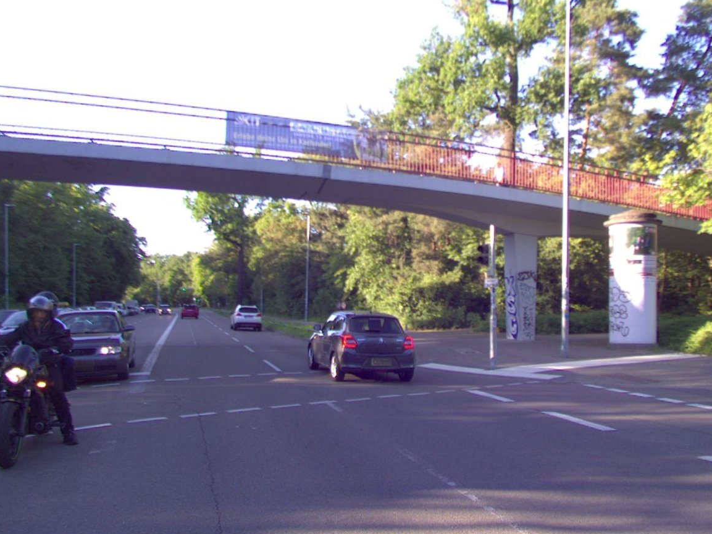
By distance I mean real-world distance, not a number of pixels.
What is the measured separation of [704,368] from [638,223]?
5695 mm

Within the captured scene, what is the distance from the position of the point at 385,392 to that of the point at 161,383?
4142 millimetres

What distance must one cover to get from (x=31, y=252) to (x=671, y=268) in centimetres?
6421

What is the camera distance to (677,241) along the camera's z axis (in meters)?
25.1

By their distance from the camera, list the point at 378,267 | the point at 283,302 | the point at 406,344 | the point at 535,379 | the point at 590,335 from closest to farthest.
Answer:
the point at 406,344 → the point at 535,379 → the point at 590,335 → the point at 378,267 → the point at 283,302

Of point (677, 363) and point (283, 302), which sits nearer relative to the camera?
point (677, 363)

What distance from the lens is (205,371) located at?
43.7 feet

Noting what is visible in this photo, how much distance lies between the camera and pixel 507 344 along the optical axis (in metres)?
19.6

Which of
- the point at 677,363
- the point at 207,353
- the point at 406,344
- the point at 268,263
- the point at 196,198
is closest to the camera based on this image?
the point at 406,344

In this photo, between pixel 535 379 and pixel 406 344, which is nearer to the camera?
pixel 406 344

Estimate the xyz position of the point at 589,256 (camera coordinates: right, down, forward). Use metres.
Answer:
(12.24, -0.54, 31.95)

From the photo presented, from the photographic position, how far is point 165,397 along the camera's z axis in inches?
378

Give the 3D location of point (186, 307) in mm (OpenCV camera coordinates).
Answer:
(-16739, 3945, 61592)

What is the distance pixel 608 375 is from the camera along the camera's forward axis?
525 inches

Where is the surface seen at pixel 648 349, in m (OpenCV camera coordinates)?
(8.52, 2.34, 17.63)

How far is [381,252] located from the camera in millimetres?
35831

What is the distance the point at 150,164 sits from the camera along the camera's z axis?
1789cm

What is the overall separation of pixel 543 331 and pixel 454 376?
13.4 meters

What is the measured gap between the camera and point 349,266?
39.5 metres

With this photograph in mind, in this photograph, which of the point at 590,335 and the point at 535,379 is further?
the point at 590,335

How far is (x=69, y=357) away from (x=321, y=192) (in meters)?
13.9

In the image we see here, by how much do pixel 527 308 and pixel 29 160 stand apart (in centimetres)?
1659

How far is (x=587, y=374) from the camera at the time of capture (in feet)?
44.6
